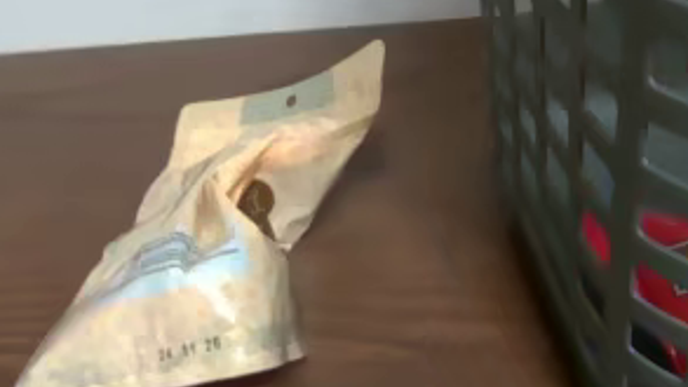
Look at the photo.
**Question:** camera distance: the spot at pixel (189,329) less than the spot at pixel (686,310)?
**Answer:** no

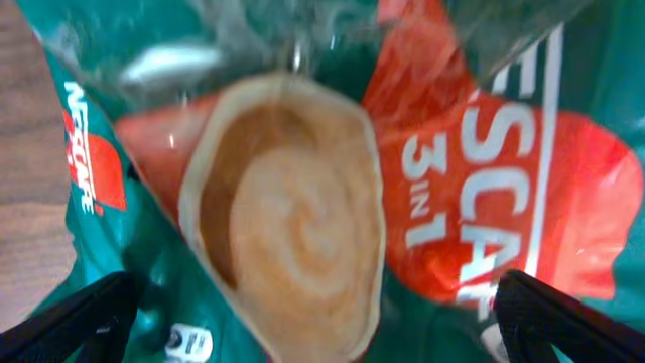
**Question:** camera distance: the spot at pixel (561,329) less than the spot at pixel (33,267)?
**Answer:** yes

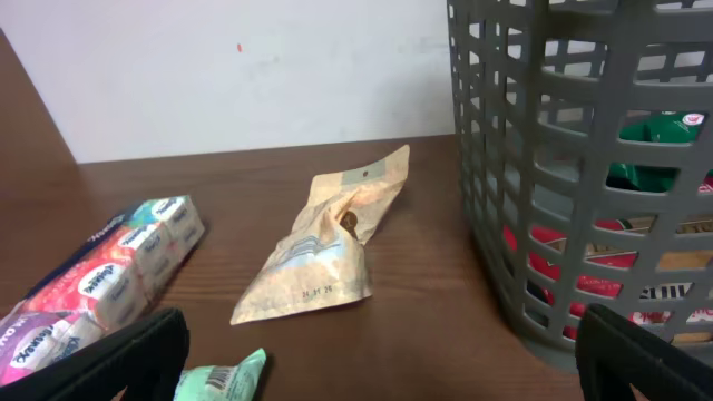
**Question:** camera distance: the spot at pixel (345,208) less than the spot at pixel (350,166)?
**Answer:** yes

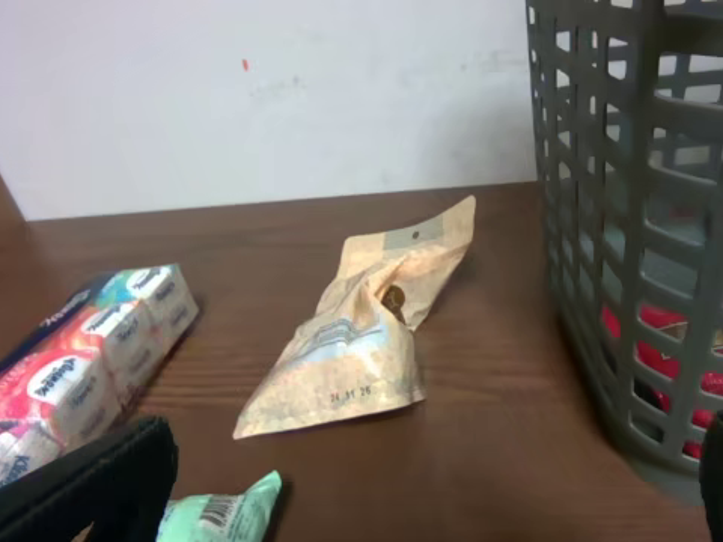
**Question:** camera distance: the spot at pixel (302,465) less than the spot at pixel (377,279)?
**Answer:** yes

